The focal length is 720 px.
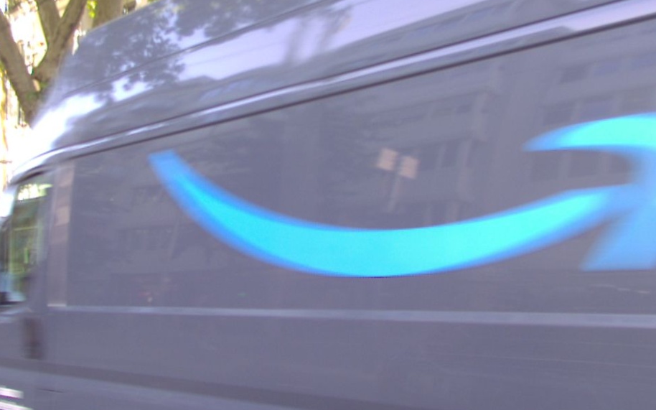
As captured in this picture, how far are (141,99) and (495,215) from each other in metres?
1.70

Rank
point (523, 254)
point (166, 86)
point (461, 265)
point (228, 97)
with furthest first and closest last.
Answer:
point (166, 86)
point (228, 97)
point (461, 265)
point (523, 254)

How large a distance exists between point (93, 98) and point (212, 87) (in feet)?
2.73

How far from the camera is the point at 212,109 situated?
2.64 m

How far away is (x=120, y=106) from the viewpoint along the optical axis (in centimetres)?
302

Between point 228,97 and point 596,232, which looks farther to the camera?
point 228,97

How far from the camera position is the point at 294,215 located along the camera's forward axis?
2.29 meters

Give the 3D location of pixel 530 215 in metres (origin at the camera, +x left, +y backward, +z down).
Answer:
(-0.48, -1.80, 0.03)

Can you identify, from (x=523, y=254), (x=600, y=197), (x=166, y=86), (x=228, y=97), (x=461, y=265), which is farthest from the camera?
(x=166, y=86)

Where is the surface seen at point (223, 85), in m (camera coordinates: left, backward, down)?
(0.39, -2.67, -0.43)

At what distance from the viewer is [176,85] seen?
283 cm

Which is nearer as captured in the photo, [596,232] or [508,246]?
[596,232]

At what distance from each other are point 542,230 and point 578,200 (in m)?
0.11

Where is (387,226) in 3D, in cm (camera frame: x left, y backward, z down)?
(-17, -209, 6)

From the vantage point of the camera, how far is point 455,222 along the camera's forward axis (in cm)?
195

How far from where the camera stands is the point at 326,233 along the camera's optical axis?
7.28 feet

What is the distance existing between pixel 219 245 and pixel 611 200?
53.4 inches

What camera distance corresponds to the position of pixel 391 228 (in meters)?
2.08

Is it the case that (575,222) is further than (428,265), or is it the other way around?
(428,265)

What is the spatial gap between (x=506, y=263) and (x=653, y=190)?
1.18 ft

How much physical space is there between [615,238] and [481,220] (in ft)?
1.10

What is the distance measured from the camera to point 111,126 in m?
3.03

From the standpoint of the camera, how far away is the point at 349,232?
2163 millimetres
